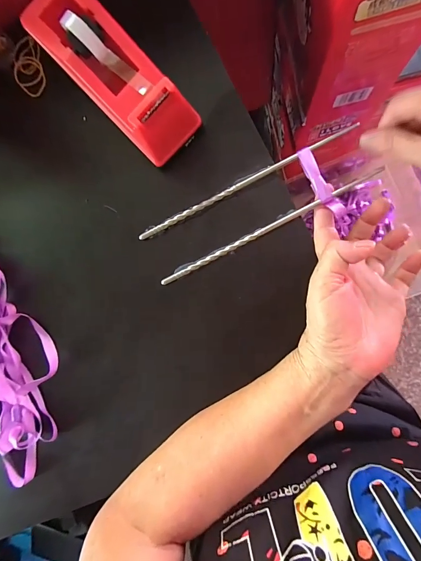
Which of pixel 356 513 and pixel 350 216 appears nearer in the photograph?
pixel 356 513

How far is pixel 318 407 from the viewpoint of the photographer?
9.23 inches

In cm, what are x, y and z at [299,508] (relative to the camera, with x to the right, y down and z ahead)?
(6.7, 17.0, 23.0)

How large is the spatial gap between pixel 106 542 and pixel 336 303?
245mm

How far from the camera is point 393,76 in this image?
1.252ft

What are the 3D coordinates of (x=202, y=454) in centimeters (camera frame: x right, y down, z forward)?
(-0.6, 13.7, 24.3)

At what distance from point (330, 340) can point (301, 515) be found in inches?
5.03

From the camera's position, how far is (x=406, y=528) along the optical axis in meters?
0.195

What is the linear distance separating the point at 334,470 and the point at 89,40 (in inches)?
15.78

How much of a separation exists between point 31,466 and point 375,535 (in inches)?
12.68

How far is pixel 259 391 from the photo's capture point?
0.814 ft

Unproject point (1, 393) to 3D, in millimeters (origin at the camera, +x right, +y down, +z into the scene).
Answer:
(-212, 114, 314)

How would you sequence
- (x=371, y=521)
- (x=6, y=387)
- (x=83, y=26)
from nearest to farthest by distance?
(x=371, y=521) → (x=83, y=26) → (x=6, y=387)

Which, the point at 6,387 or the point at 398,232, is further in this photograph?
the point at 6,387

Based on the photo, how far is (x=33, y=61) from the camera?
1.083 feet

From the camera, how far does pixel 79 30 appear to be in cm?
23.3

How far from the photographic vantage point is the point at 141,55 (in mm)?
255

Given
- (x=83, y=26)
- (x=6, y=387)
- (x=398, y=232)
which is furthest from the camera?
(x=6, y=387)

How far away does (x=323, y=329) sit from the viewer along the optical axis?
0.224 m

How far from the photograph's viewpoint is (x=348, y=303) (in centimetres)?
22.4

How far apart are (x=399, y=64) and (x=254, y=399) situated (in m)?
0.407

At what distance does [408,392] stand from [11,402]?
1083mm

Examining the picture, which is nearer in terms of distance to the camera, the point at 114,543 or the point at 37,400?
the point at 114,543
